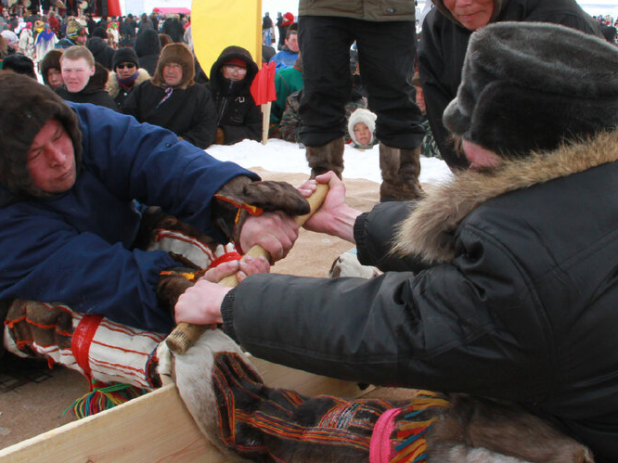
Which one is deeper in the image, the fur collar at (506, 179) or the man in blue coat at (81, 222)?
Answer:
That would be the man in blue coat.
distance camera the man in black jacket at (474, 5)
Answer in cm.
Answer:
That's 223.1 cm.
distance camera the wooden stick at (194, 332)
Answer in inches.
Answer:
Looks like 56.2 in.
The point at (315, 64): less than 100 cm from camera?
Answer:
No
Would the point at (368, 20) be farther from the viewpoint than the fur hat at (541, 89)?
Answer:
Yes
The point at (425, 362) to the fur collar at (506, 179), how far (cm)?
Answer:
About 26.5 cm.
